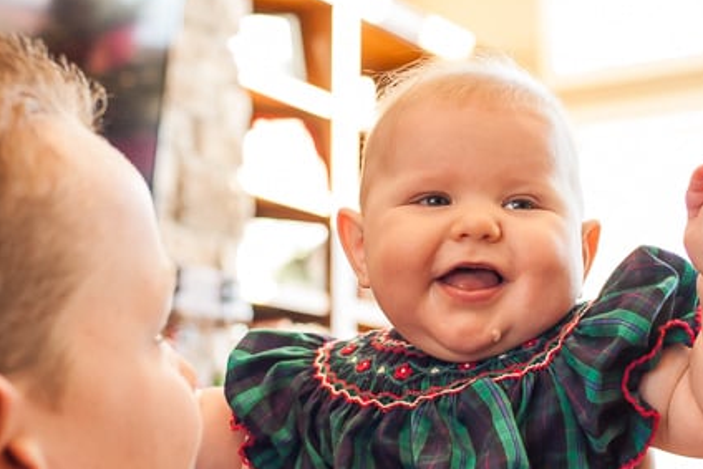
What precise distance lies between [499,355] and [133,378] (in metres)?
0.53

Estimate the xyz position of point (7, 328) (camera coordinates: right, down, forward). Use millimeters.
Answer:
(-152, 42, 579)

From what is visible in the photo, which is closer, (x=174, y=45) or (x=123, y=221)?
(x=123, y=221)

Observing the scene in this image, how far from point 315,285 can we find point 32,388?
4301 millimetres

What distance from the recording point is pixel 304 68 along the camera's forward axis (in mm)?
5153

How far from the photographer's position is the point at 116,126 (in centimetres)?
332

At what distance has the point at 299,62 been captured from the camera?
513cm

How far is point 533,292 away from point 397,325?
0.46 ft

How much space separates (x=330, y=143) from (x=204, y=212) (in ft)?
4.40

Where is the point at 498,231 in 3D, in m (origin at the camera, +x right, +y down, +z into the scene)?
(0.13, 0.00, 1.10)

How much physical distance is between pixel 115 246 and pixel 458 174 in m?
0.55

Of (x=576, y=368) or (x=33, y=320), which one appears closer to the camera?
(x=33, y=320)

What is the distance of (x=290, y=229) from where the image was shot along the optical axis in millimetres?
4851

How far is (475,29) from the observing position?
609cm

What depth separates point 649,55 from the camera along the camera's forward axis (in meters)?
5.67

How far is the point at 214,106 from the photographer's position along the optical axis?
3.88 m

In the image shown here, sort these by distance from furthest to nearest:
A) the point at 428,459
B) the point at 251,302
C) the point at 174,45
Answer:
the point at 251,302
the point at 174,45
the point at 428,459

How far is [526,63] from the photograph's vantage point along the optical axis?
5.75m

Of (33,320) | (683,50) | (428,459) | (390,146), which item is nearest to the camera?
(33,320)

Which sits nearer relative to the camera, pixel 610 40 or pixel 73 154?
pixel 73 154

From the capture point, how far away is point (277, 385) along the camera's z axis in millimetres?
1161

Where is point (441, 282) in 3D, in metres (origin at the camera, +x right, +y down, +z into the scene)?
(0.08, 0.04, 1.12)

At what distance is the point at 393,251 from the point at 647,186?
457cm
